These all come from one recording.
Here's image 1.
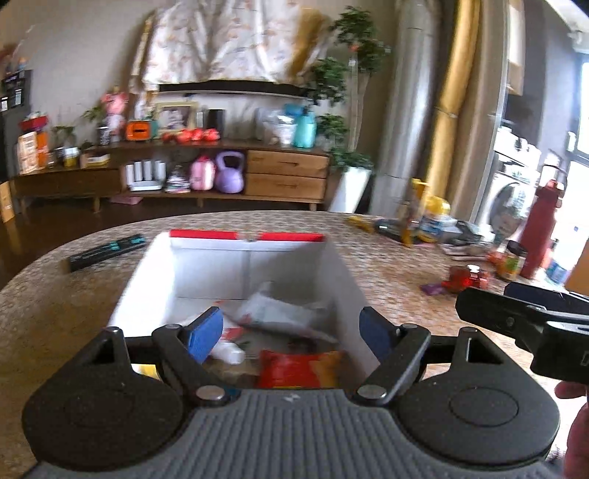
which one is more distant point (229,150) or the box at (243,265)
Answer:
Point (229,150), I'd say.
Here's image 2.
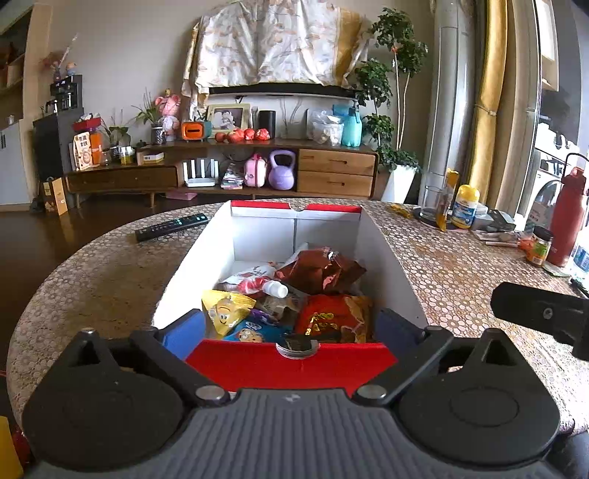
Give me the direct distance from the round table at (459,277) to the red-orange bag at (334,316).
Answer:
About 0.32 meters, straight-line.
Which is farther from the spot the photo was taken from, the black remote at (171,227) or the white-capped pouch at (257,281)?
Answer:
I think the black remote.
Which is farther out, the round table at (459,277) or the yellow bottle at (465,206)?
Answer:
The yellow bottle is deeper.
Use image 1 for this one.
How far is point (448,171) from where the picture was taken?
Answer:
Depth: 1.54 meters.
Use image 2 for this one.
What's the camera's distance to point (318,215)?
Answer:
0.41 meters.
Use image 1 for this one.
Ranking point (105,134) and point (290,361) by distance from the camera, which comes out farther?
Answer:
Looks like point (105,134).
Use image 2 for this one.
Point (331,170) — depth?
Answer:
It's 1.71 meters away.
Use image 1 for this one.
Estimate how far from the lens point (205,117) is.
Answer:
That's 1.69 meters.
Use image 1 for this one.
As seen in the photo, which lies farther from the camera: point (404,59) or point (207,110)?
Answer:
Point (207,110) lies farther out.
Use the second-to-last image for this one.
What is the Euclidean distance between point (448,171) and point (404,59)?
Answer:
Around 0.79 meters, point to point.
